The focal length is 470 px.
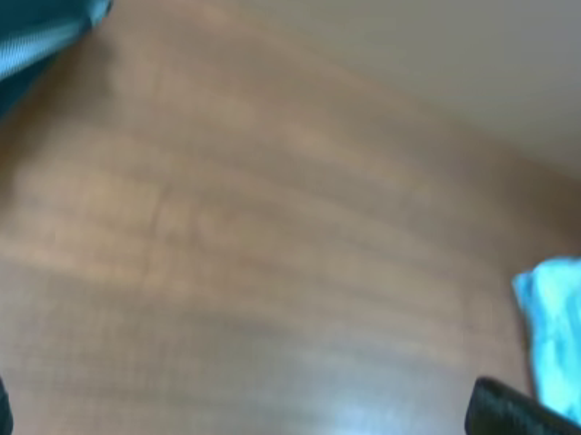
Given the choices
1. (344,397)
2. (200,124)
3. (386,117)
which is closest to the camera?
(344,397)

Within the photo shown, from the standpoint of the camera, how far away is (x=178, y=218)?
397mm

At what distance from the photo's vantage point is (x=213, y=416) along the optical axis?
0.338m

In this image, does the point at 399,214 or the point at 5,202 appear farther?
the point at 399,214

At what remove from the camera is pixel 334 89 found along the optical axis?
1.972 ft

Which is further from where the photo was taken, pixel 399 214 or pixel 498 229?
pixel 498 229

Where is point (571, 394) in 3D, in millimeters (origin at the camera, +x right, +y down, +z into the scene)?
(316, 201, 557)

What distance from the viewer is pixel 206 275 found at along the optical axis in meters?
0.387

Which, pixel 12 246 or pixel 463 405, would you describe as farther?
pixel 463 405

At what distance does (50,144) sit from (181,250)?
135 millimetres

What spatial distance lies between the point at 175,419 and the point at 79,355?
0.081 meters

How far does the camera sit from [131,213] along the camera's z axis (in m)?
0.375

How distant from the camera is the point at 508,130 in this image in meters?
0.758

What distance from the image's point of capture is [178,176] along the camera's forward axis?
16.38 inches

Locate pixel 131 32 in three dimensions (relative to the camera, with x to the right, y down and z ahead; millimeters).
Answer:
(-158, -184, 462)

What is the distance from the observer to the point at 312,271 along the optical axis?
1.482ft

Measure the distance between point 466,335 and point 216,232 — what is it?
306mm

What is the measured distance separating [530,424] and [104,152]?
0.374m

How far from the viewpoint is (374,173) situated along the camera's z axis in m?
0.570

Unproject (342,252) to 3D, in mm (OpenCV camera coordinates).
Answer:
(52, 36, 484)

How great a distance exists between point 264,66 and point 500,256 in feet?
1.259

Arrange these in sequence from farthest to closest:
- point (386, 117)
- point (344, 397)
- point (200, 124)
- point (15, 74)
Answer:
point (386, 117) → point (200, 124) → point (344, 397) → point (15, 74)

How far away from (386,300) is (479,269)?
0.173 m
